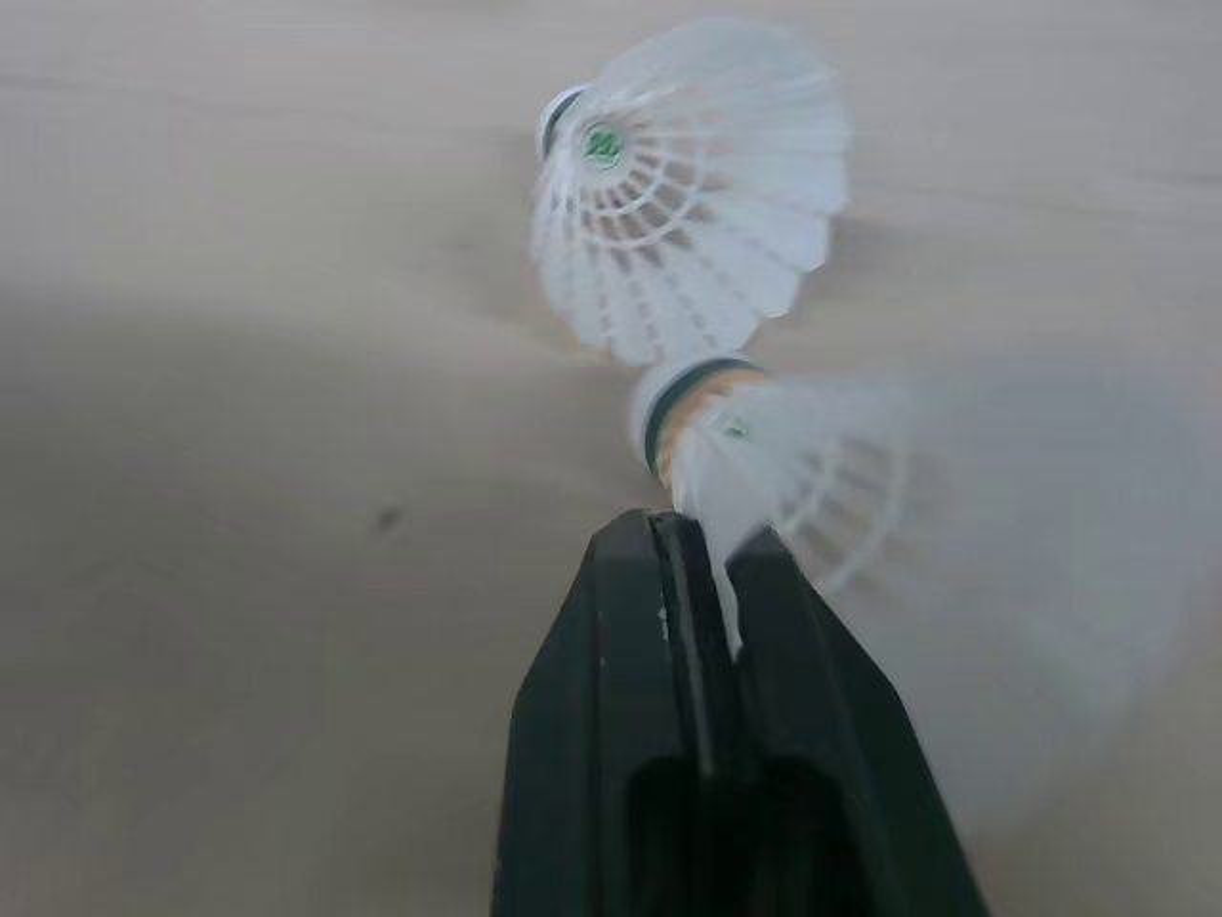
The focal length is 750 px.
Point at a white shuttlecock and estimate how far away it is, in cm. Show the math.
Pixel: (694, 186)
Edges: (539, 185), (844, 198)
Span in pixels = sqrt((844 - 539)**2 + (198 - 185)**2) = 305 px
True span ~ 6.8 cm
Depth = focal length * true span / span in pixels = 750 * 6.8 / 305 = 16.7 cm
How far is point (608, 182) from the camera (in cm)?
16.8
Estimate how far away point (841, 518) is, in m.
0.123
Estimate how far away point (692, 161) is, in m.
0.170
